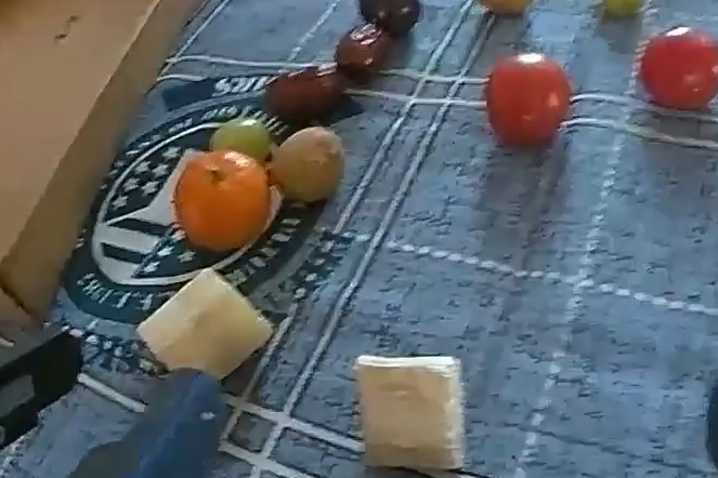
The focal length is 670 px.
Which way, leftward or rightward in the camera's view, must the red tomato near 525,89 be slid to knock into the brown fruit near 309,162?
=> Leftward.
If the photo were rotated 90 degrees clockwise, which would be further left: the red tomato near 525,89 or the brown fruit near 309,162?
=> The brown fruit.
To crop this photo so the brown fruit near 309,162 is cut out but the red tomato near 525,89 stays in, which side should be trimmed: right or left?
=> Left.
